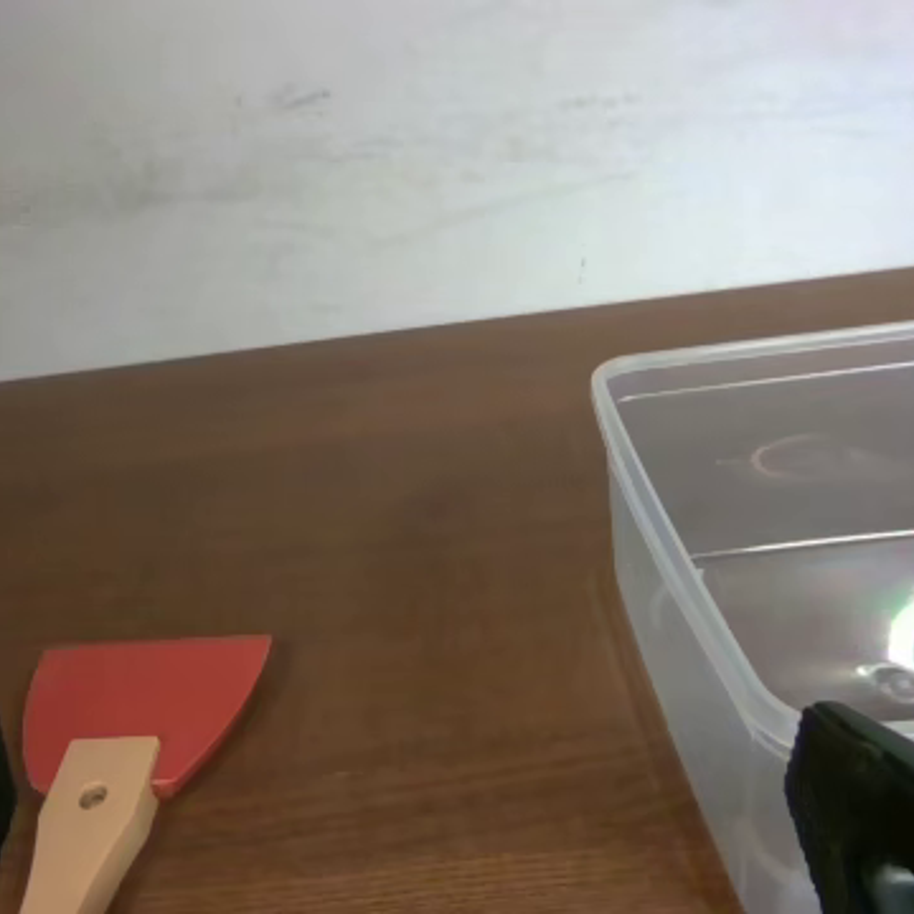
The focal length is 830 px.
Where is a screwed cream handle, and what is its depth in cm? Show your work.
Location: (102, 803)
Endpoints: (39, 815), (146, 836)
Span in the image = sqrt((146 - 39)^2 + (836 - 815)^2) = 109 px
Actual span: about 3.6 cm
Distance from the camera = focal length * actual span / span in the image = 830 * 3.6 / 109 = 27.4 cm
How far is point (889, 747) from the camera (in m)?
0.079
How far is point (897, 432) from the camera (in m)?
0.335
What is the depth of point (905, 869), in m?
0.076
